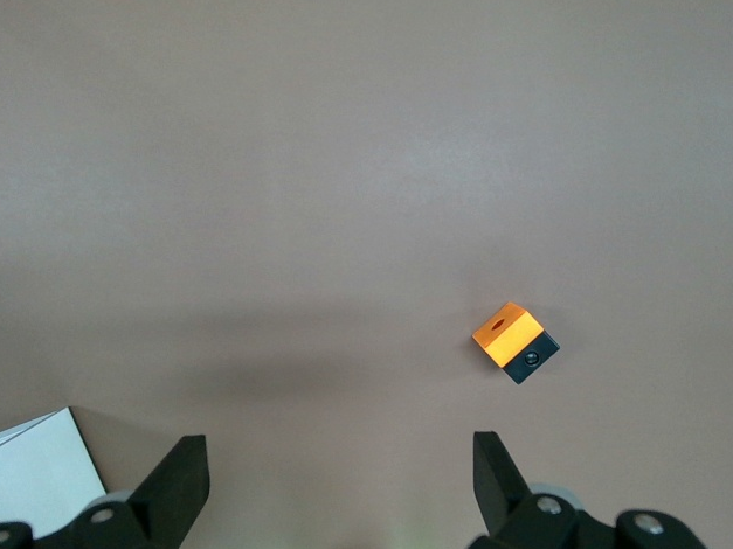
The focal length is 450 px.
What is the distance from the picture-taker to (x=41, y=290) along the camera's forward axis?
0.631 metres

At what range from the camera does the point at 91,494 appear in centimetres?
62.7

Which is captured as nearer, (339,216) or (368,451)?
(339,216)

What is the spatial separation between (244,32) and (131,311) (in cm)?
40.7

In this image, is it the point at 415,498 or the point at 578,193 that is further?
the point at 415,498

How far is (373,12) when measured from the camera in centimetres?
58.0

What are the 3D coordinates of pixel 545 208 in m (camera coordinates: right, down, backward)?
(0.241, -0.089, -0.607)

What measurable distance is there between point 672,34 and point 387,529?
0.787m

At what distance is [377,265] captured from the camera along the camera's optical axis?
2.034ft

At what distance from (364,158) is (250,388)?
358 mm

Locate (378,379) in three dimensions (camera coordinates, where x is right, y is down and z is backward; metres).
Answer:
(0.017, 0.148, -0.639)

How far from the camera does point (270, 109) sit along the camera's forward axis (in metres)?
0.598

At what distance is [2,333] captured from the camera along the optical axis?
63.9cm

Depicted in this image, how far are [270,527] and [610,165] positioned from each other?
0.707m

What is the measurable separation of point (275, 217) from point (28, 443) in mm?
417

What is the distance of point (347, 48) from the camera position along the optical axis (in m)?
0.586

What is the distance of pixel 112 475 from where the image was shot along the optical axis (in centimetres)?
66.1

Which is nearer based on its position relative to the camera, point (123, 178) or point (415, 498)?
point (123, 178)

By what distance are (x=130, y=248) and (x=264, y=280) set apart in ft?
0.625

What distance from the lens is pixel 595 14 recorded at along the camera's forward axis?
1.888ft

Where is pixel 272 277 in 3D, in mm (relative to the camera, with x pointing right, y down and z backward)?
(-128, 4, -624)
